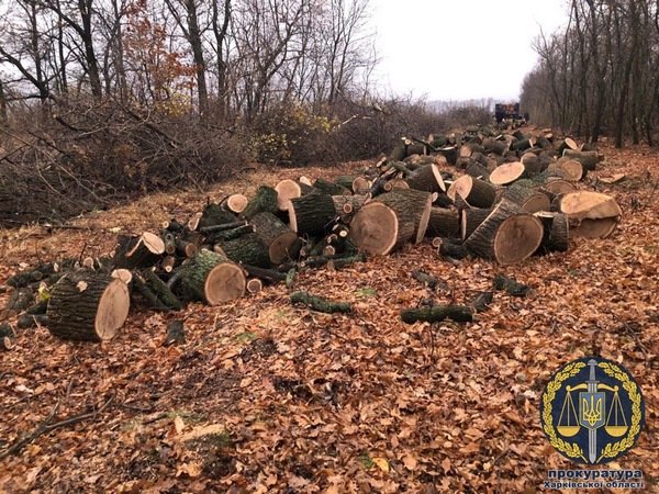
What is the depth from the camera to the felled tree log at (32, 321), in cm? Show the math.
Edges: (17, 323), (47, 319)
Real size across the line of sight ≈ 35.1 cm
Apparent size = √((47 − 17)² + (323 − 319)²) = 30 px
Focal length ≈ 440 px
Distance = focal length × real size / apparent size = 440 × 35.1 / 30 = 514.8 cm
